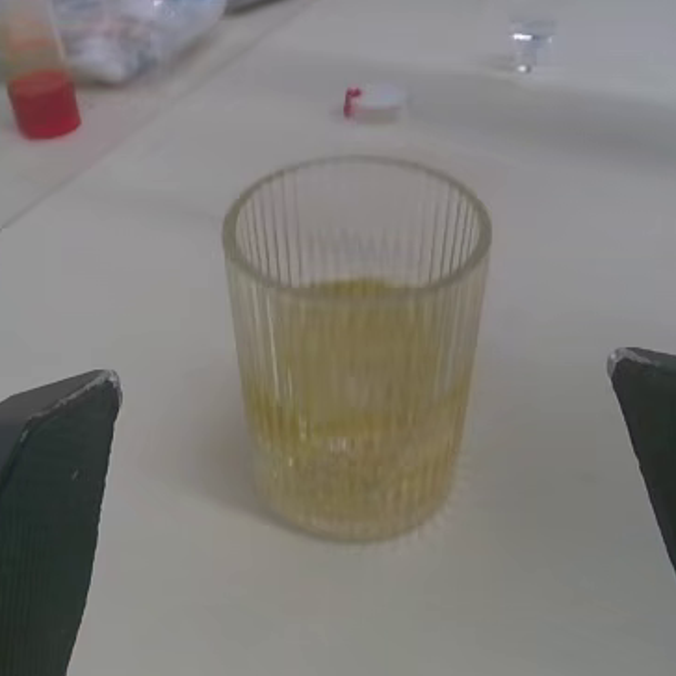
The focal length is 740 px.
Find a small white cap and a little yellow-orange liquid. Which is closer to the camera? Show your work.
Small white cap: at (379, 103), depth ≈ 41.9 cm
Little yellow-orange liquid: at (355, 415), depth ≈ 18.6 cm
Comparison: 18.6 < 41.9
Closer to the camera: little yellow-orange liquid
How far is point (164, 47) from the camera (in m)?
0.46
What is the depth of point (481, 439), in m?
0.23
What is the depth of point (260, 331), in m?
0.18
